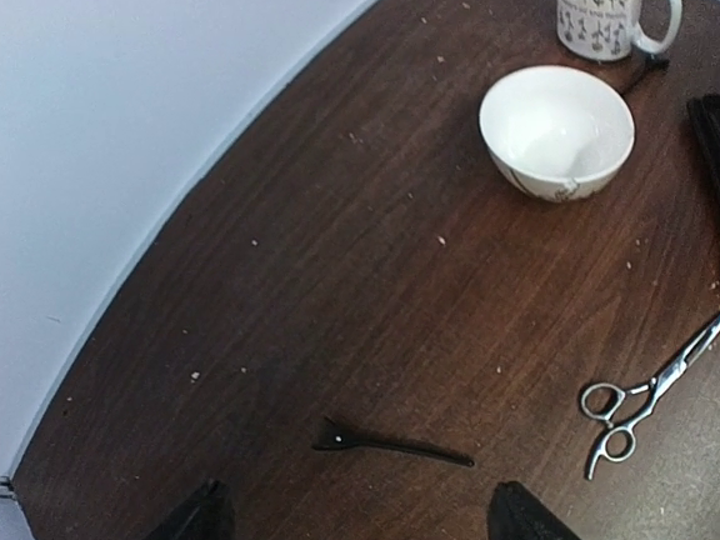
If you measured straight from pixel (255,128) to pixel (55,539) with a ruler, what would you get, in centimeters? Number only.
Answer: 56.9
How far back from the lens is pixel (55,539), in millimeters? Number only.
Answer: 347
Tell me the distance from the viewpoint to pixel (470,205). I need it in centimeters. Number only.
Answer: 34.0
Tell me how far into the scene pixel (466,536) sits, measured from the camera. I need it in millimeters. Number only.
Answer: 243
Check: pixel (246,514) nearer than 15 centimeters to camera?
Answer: no
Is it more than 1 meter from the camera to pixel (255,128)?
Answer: no
